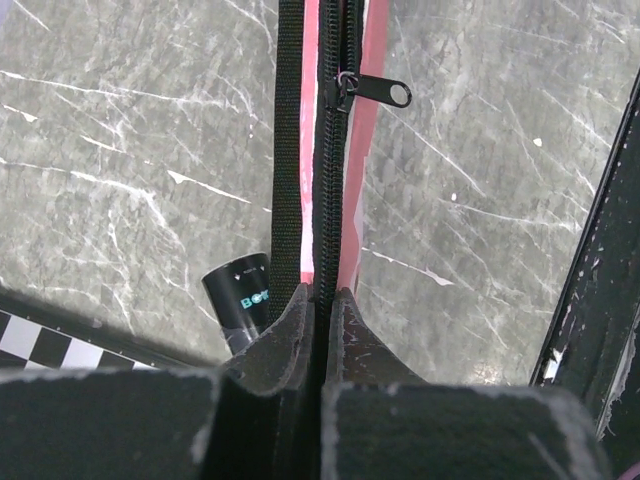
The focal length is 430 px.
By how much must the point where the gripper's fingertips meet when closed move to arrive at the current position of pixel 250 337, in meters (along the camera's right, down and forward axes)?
(-0.064, 0.067, 0.232)

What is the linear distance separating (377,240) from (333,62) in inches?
12.77

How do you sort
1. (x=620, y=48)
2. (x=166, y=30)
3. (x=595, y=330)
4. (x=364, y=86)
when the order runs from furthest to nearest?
(x=166, y=30) → (x=620, y=48) → (x=595, y=330) → (x=364, y=86)

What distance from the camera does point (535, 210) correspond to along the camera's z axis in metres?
0.428

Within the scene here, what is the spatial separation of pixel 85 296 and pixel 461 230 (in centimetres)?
40.3

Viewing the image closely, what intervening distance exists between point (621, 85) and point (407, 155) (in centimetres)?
23.9

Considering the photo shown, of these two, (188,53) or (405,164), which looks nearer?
(405,164)

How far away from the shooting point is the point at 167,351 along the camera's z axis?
1.494 feet

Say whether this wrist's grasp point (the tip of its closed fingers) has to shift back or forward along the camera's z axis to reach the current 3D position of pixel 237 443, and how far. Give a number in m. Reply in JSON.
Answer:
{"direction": "back", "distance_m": 0.107}

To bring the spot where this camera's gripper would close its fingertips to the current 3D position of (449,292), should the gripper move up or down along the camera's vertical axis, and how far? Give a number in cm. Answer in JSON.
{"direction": "down", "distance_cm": 3.5}

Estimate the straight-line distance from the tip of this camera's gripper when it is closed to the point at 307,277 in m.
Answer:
0.020

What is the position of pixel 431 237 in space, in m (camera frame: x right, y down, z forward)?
(0.115, -0.003, 0.438)

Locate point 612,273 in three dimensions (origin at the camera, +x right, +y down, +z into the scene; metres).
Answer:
(0.291, 0.033, 0.408)

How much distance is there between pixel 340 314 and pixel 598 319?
0.401 metres

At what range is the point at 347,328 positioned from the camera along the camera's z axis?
10.2 cm

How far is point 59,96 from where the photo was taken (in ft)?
1.684

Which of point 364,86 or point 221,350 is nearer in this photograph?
point 364,86

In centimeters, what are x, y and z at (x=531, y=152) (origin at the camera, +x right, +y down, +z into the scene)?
(22.1, -9.2, 43.7)

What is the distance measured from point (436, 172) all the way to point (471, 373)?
20.7 centimetres

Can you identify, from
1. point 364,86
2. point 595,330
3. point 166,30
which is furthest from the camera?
point 166,30

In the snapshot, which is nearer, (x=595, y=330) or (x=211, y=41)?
(x=595, y=330)

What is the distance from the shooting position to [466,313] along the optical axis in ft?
1.387

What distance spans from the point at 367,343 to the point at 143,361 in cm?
40.2

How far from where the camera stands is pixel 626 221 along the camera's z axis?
41.3 centimetres

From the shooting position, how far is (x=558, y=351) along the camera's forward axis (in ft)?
1.330

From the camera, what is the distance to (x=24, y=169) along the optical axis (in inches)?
19.91

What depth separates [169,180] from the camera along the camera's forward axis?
0.482 meters
